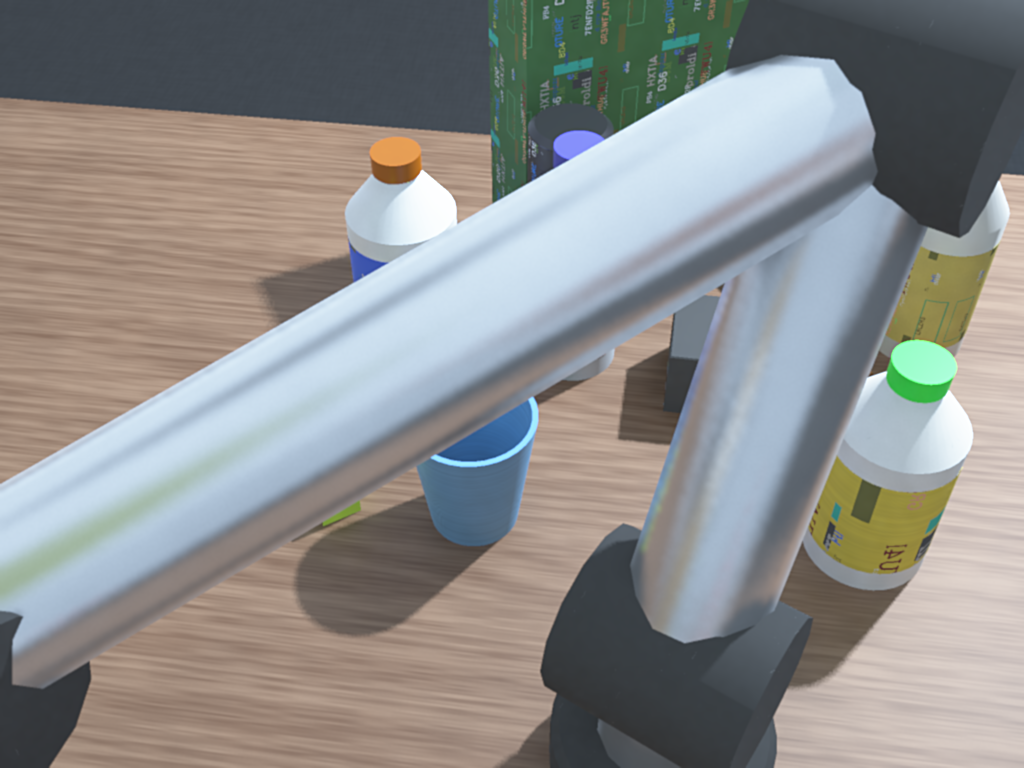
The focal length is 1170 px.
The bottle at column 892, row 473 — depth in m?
approximately 0.569 m
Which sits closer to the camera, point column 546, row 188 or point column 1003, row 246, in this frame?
point column 546, row 188
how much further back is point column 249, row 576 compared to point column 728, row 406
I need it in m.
approximately 0.216 m
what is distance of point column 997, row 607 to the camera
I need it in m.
approximately 0.627 m
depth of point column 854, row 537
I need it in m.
approximately 0.610 m
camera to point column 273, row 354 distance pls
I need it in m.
approximately 0.354 m
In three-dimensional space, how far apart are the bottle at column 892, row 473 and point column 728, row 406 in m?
approximately 0.181 m
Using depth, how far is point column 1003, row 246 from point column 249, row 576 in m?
approximately 0.578 m
